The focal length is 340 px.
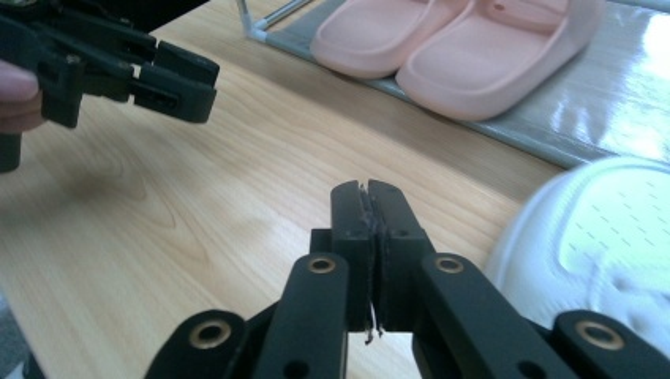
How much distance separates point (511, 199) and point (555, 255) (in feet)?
0.282

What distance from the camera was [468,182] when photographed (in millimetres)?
238

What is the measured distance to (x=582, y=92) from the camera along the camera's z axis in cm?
27.7

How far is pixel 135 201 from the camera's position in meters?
0.254

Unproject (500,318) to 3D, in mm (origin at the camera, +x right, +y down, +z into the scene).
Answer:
(27, 21, 56)

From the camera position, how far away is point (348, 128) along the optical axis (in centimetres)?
27.9

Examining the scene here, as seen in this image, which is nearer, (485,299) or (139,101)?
(485,299)

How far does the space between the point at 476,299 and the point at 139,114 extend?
33.8 cm

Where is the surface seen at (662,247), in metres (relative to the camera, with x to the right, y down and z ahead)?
(0.129, 0.023, 0.134)

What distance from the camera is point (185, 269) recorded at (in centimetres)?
21.8

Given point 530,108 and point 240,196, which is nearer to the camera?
point 240,196

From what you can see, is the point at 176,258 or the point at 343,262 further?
the point at 176,258

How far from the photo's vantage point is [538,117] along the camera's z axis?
264 millimetres

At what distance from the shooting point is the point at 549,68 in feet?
0.882

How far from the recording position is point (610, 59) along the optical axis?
298 millimetres

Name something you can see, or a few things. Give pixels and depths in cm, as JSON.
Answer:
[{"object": "slippers", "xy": [451, 40], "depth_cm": 28.0}, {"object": "sneaker", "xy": [601, 237], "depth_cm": 14.3}]

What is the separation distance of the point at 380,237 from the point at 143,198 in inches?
9.10

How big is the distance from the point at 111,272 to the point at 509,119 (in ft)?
0.994
